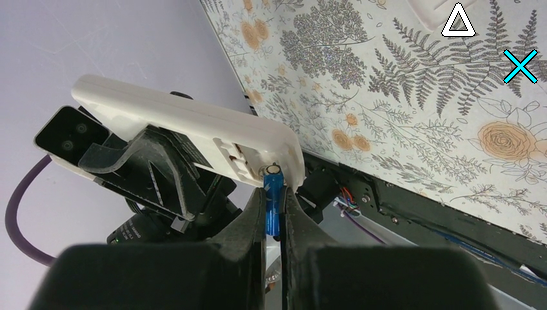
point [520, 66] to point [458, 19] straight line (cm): 5
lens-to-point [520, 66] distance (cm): 19
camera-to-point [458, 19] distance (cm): 20
